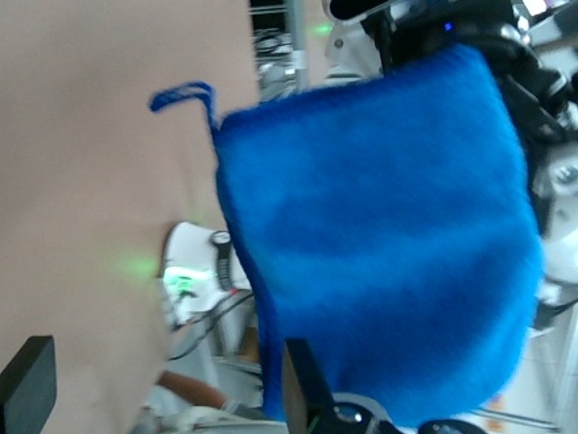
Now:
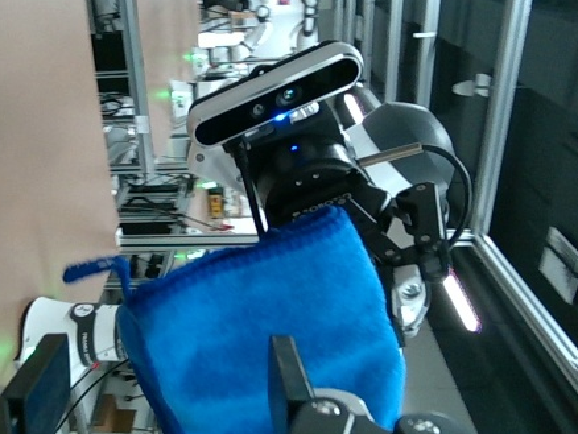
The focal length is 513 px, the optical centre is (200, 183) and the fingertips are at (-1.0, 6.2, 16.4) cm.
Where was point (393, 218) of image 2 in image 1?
[566, 103]
